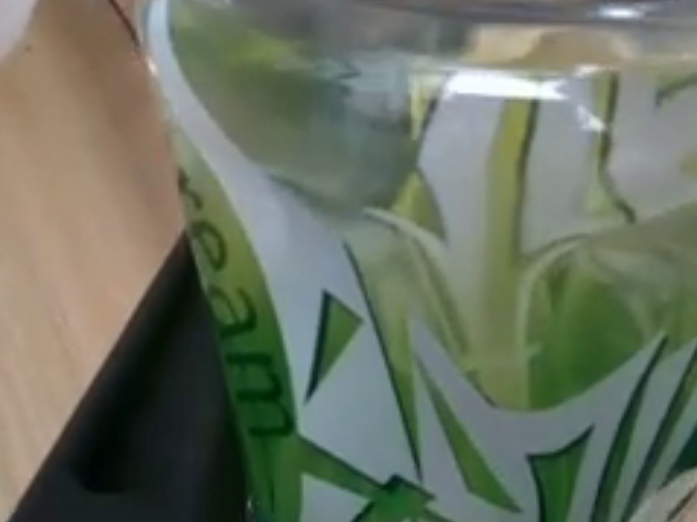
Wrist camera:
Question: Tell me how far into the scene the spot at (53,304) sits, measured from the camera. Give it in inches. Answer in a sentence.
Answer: The distance from the camera to the spot at (53,304) is 13.4 inches.

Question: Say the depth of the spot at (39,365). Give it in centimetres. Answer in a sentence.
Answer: Seen from the camera, the spot at (39,365) lies at a depth of 31.4 centimetres.

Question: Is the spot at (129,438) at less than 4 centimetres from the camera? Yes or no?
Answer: no

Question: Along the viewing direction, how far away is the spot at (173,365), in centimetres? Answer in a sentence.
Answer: Measured from the camera, the spot at (173,365) is 9.5 centimetres away.

